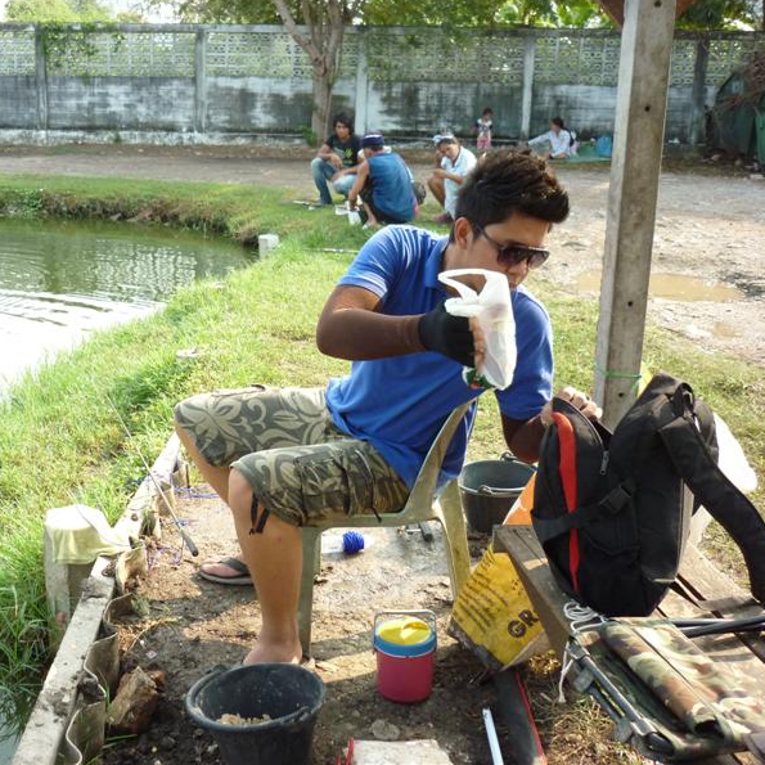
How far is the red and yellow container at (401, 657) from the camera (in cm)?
282.2
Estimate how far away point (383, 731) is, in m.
2.719
